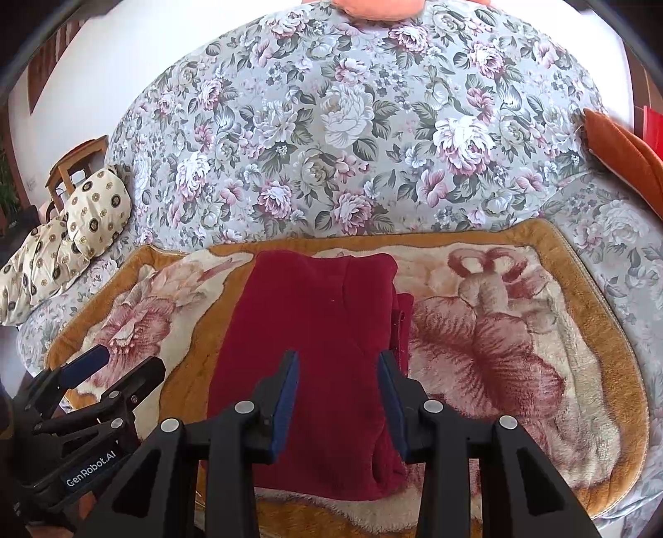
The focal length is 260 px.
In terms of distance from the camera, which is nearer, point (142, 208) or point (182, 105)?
point (182, 105)

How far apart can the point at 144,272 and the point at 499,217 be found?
85.9cm

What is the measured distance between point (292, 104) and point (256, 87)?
10.1 centimetres

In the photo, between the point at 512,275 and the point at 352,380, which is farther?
the point at 512,275

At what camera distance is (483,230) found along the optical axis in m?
0.414

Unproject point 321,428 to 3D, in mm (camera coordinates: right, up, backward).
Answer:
(-8, -90, -154)

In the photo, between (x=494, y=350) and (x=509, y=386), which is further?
(x=494, y=350)

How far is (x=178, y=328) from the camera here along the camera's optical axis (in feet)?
1.176

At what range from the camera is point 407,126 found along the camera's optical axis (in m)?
0.385

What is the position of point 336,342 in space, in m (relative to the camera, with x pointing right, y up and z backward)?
(0.002, -0.040, -0.209)

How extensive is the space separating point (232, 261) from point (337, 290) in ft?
1.080

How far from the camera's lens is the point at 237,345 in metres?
0.221

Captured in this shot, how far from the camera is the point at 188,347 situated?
324 millimetres

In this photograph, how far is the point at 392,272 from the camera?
0.838 feet

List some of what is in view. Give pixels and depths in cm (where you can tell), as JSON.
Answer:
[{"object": "floral sofa", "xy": [352, 124], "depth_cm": 40.8}, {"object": "plush mat", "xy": [580, 373]}]

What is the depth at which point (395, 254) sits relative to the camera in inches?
15.99

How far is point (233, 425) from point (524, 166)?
0.546 meters

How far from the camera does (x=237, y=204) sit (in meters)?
0.506
